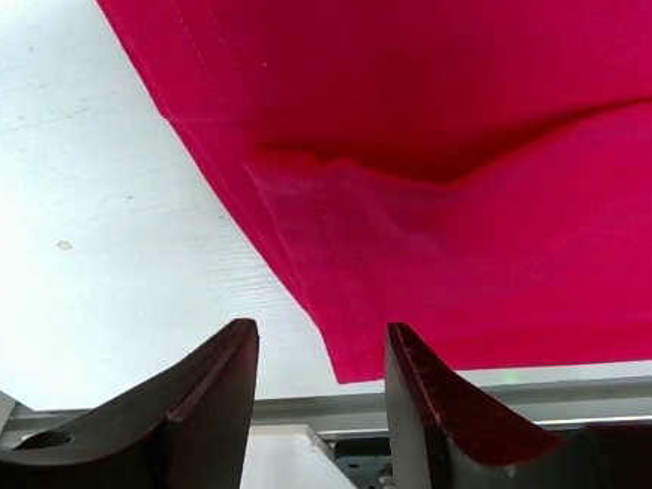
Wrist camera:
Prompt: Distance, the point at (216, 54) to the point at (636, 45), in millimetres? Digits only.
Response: 93

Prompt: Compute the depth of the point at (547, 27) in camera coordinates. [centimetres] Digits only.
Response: 12.4

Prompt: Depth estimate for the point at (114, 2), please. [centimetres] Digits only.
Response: 13.0

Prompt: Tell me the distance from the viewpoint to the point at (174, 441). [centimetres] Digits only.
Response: 7.8

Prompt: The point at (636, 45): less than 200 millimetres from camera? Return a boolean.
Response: true

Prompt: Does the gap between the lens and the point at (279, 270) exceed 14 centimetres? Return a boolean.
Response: true

